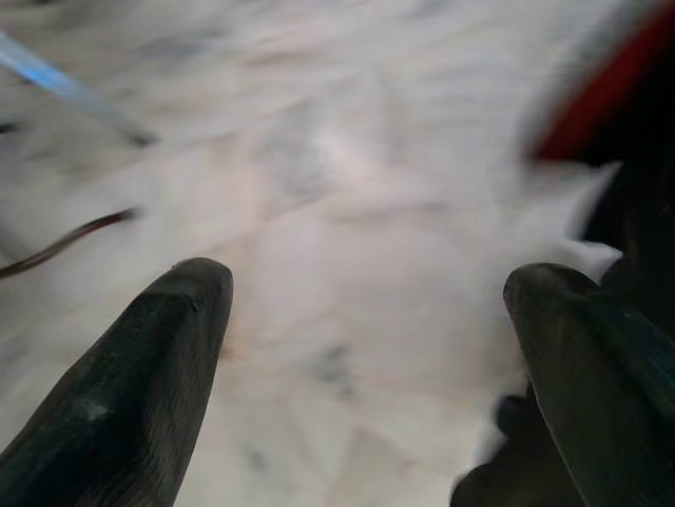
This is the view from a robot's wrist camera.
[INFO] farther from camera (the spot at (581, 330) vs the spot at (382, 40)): the spot at (382, 40)
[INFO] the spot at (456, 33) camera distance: 33.6 in
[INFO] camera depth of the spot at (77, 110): 37.0 in
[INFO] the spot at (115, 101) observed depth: 36.3 in
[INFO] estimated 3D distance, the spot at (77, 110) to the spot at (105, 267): 15.1 in
